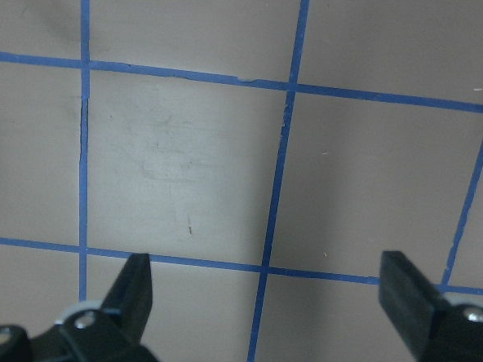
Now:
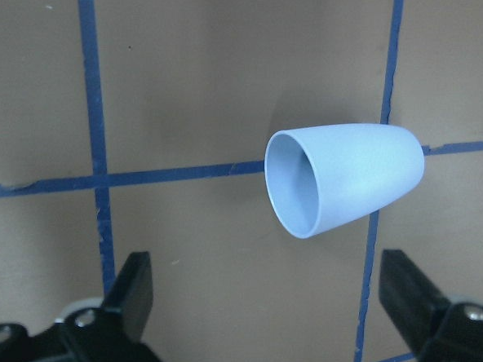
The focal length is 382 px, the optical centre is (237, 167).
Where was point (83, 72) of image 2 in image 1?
[297, 17]
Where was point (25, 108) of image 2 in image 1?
[261, 34]
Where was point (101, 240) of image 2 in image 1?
[283, 125]
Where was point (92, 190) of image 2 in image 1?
[285, 92]
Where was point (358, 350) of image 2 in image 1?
[448, 269]
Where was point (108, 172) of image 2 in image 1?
[298, 82]
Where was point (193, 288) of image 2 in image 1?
[332, 176]
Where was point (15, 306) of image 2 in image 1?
[226, 156]
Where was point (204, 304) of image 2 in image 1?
[336, 190]
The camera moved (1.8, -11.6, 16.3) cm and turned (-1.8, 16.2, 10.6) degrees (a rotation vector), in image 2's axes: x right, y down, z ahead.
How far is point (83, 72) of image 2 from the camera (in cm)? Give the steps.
In image 1: (297, 17)
Lens distortion: small
With the camera's turn undone = (297, 17) rotated by (1.8, -16.2, -10.6) degrees = (158, 3)
Parallax in x = 158 − 83 = 75 px
Pixels from centre = 158 − 237 = -79 px
Depth = (focal length × move right − pixels from centre × move ahead) ÷ parallax = (382 × 1.8 − (-79) × 16.3) ÷ 75 = (687.6 − (-1287.7)) ÷ 75 = 1975.3 ÷ 75 = 26.3 cm
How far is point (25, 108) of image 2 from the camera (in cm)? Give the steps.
In image 1: (261, 34)
Lens distortion: small
With the camera's turn undone = (261, 34) rotated by (1.8, -16.2, -10.6) degrees = (124, 24)
Parallax in x = 124 − 25 = 99 px
Pixels from centre = 124 − 237 = -113 px
Depth = (focal length × move right − pixels from centre × move ahead) ÷ parallax = (382 × 1.8 − (-113) × 16.3) ÷ 99 = (687.6 − (-1841.9)) ÷ 99 = 2529.5 ÷ 99 = 25.6 cm
